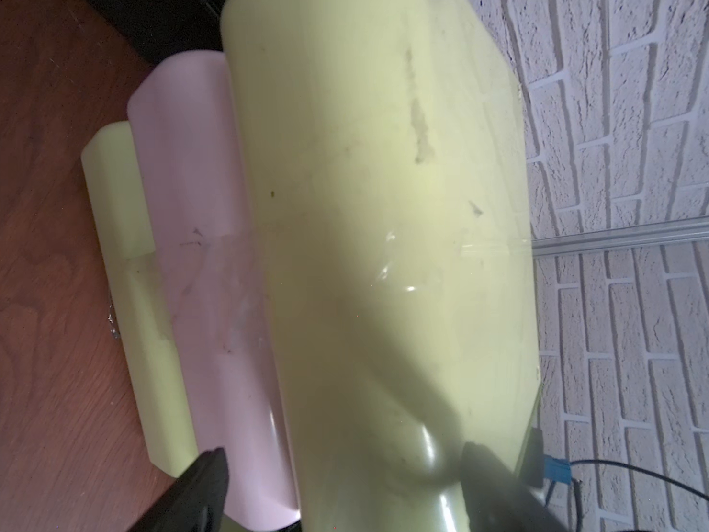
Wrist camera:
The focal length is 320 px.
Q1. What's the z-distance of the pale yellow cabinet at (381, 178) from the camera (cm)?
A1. 8.2 centimeters.

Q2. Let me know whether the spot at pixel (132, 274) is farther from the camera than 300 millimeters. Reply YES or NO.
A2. NO.

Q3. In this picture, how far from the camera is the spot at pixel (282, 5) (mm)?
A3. 80 millimeters.

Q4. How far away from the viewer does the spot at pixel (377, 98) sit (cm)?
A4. 8.1 centimeters.

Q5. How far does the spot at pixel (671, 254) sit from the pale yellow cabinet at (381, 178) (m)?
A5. 0.832 meters.

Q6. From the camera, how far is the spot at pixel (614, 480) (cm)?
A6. 57.6 centimeters.

